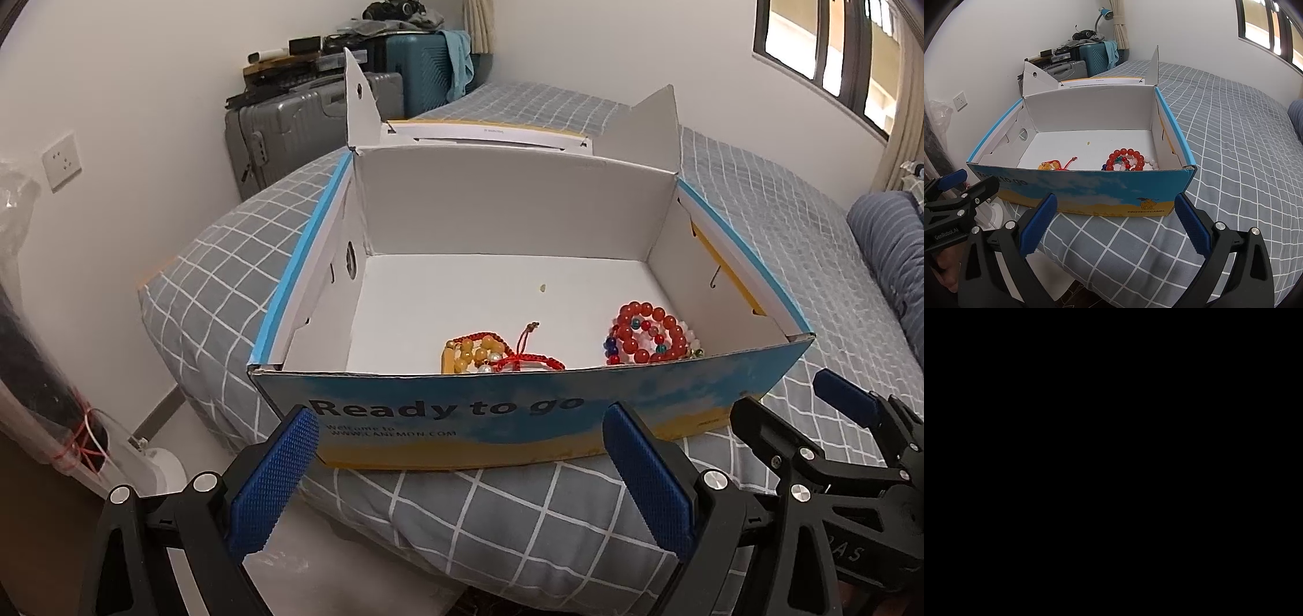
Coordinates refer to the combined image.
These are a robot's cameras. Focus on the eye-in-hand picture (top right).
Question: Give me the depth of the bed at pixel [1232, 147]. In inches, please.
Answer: I'd estimate 12.3 inches.

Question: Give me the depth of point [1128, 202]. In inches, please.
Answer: I'd estimate 6.8 inches.

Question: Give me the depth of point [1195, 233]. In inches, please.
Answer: I'd estimate 2.8 inches.

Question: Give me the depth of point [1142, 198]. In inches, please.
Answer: I'd estimate 6.5 inches.

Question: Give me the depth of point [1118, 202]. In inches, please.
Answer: I'd estimate 6.9 inches.

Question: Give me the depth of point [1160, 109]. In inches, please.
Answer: I'd estimate 9.6 inches.

